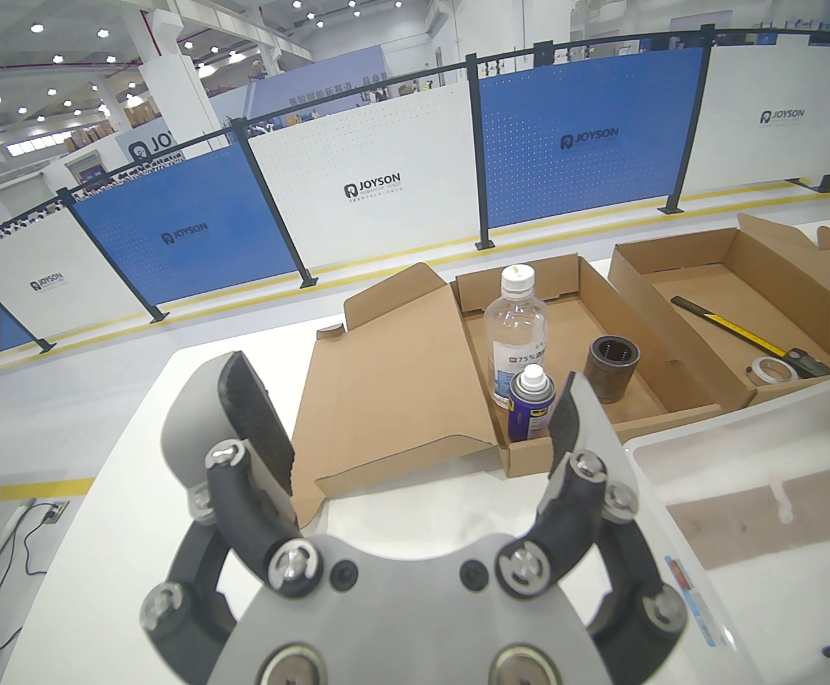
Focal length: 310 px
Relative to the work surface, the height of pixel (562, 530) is 27 cm.
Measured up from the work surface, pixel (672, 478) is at 0 cm.
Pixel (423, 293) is 6 cm above the work surface.
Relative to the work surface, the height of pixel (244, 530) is 28 cm.
